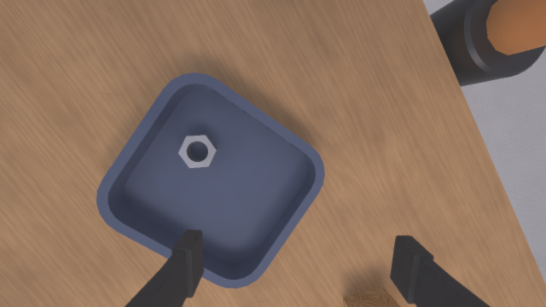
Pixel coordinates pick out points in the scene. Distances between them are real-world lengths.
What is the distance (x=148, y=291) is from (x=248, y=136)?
0.136m

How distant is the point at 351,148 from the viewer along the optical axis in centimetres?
21.4

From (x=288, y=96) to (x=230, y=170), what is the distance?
84mm

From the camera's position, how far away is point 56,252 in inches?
7.48

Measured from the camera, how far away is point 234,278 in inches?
7.32

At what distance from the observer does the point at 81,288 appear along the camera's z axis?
196 millimetres

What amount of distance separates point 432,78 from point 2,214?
1.294 ft

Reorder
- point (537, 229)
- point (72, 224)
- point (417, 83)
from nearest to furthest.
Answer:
1. point (72, 224)
2. point (417, 83)
3. point (537, 229)

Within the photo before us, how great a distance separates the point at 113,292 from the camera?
0.199m

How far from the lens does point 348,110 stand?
0.209 metres

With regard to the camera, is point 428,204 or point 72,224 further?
point 428,204

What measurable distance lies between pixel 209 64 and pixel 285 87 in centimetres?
6.8

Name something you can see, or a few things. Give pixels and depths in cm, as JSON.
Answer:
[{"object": "tray", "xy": [217, 196], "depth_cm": 19.9}, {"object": "nut", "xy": [189, 157], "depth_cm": 18.3}]

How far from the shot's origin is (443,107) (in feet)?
0.726

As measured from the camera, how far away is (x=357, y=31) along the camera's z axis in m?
0.203

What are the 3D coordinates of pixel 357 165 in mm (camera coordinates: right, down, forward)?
(81, 11, 216)

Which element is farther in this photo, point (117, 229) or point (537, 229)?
point (537, 229)

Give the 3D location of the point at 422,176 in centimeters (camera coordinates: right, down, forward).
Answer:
(15.1, 2.3, 22.6)
